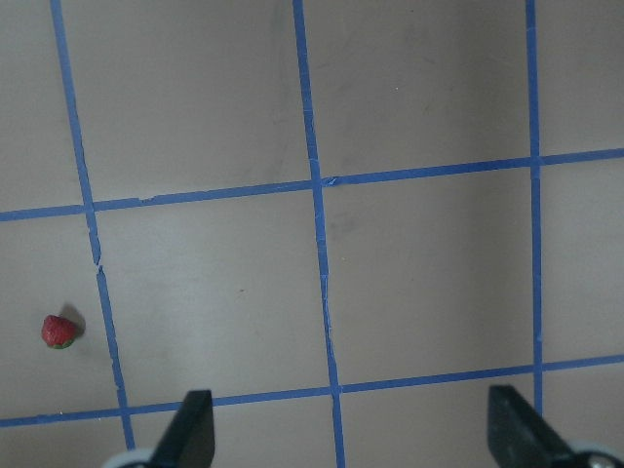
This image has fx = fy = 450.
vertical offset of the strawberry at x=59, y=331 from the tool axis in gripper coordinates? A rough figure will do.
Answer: Down: 77 mm
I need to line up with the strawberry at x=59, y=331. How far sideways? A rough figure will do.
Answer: Left: 283 mm
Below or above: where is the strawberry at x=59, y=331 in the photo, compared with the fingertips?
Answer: Above
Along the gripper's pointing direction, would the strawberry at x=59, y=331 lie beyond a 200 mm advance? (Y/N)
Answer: Y
